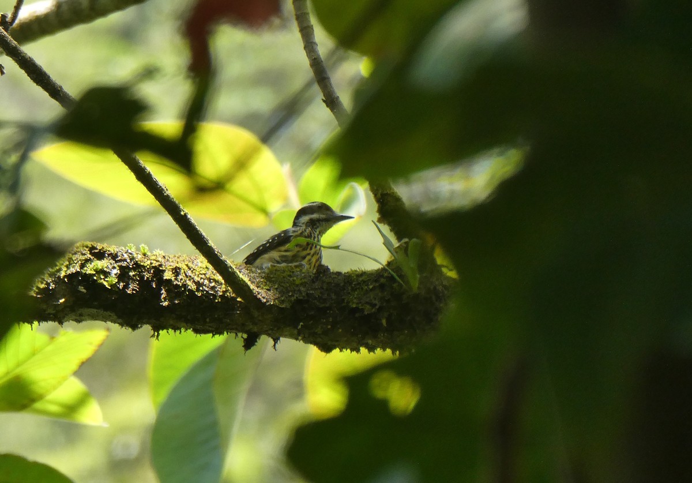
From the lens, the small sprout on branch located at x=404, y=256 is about 0.53 m away.
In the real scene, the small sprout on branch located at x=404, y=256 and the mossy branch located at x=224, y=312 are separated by 0.12 m, point to point.
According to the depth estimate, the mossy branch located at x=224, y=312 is 0.58 m from the camera.
